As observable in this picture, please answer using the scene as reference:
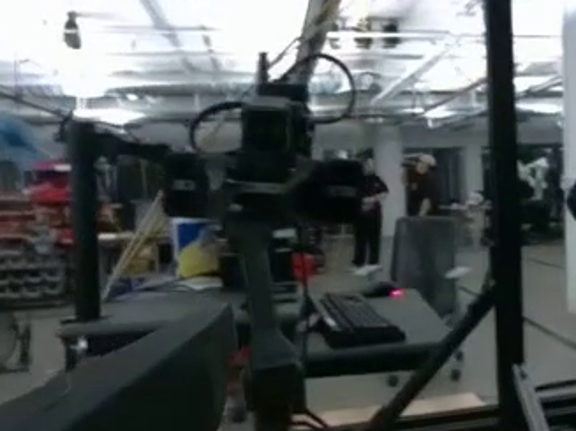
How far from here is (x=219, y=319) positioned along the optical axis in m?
0.103

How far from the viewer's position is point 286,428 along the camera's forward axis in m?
0.729

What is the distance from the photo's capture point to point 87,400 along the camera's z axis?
0.074m

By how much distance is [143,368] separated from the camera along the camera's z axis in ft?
0.268

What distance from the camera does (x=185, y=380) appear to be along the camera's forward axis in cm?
9.0

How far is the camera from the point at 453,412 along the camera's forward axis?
0.728m

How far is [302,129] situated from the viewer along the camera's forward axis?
1.700 ft

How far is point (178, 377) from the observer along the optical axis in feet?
0.288

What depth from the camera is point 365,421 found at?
2.449 feet
